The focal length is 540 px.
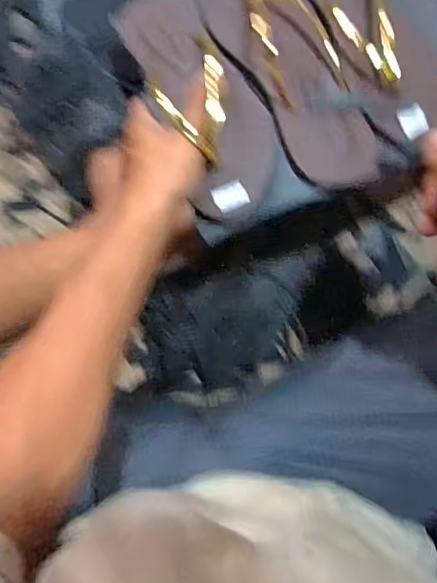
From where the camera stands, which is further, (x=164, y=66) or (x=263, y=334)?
(x=263, y=334)

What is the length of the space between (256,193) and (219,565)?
248mm

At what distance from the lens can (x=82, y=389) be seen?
35.6cm

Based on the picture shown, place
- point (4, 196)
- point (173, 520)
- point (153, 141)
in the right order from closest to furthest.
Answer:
point (173, 520) → point (153, 141) → point (4, 196)

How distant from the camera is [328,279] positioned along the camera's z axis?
1.997 ft

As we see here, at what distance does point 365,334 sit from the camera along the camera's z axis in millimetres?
619

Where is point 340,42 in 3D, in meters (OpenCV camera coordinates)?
(0.106, -0.215, 0.438)

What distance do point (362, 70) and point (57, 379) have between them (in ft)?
1.102

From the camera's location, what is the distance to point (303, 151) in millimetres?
415

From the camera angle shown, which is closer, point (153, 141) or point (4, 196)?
point (153, 141)

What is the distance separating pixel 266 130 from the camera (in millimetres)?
415

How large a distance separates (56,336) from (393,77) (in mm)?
324

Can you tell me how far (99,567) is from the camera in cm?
27.1

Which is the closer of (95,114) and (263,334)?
(95,114)

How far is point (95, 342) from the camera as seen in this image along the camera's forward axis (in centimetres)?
36.3

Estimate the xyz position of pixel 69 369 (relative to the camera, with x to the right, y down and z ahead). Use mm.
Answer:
(-94, 46, 350)

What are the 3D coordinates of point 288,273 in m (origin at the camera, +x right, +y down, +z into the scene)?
(0.077, -0.024, 0.602)

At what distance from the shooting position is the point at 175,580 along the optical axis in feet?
0.854

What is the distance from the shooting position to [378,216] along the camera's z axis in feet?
1.911

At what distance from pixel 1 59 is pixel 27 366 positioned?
0.367 meters

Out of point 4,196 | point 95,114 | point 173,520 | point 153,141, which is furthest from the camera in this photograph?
point 4,196

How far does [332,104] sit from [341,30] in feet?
0.250

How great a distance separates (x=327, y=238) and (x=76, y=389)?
0.342 meters
